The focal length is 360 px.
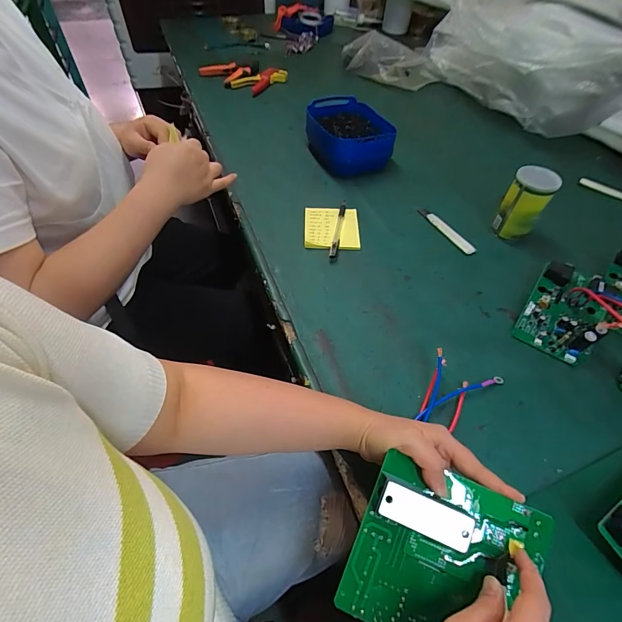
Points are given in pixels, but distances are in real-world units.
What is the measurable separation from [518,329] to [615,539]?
26.3 centimetres

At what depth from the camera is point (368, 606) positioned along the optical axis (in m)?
0.31

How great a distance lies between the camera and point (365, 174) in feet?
2.58

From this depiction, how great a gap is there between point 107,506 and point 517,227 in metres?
0.68

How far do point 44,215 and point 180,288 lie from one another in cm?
31.8

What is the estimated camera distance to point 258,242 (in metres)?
0.63

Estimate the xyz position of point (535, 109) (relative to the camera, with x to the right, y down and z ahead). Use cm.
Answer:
(54.4, -48.8, 87.5)

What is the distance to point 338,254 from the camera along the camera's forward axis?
621 mm

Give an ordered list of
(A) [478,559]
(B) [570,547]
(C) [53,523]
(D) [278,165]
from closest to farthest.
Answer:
(C) [53,523] < (A) [478,559] < (B) [570,547] < (D) [278,165]

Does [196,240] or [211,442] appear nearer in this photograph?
[211,442]

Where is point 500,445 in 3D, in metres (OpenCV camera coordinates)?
(0.223, 0.158, 0.430)

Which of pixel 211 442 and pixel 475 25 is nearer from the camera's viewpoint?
pixel 211 442

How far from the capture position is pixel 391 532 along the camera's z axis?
325mm

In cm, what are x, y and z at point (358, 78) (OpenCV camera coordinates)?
(14.6, -70.7, 109.4)

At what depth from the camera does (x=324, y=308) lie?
1.783 ft

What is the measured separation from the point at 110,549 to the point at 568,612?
0.41 metres

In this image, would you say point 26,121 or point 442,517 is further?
point 26,121

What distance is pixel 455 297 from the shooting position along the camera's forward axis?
0.57 metres

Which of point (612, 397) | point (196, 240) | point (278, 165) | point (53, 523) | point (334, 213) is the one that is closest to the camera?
point (53, 523)

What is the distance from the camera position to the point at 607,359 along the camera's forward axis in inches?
19.92

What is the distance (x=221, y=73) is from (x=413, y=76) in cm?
58.4

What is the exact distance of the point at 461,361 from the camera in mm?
491

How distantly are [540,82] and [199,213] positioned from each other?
1.10 metres
